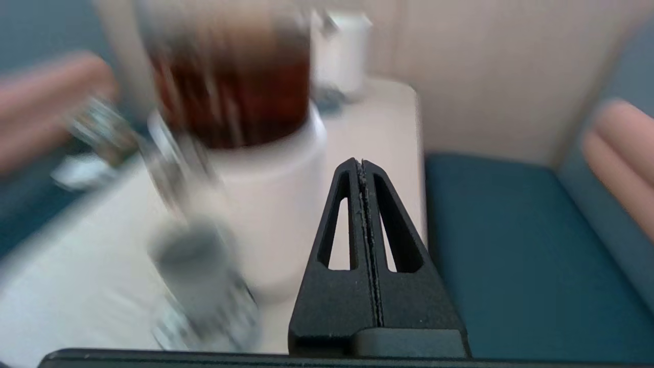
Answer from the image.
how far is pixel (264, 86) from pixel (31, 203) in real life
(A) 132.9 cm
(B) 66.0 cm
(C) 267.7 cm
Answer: (A)
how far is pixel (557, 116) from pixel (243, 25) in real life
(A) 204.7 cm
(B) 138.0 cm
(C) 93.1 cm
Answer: (B)
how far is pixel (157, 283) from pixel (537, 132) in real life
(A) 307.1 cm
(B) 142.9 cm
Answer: (B)
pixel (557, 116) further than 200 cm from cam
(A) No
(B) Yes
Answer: (A)
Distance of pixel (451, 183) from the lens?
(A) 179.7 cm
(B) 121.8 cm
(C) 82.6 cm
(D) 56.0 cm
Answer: (B)
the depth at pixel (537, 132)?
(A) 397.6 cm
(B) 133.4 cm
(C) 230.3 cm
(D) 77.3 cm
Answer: (B)
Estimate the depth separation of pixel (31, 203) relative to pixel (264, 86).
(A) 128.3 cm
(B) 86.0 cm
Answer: (B)
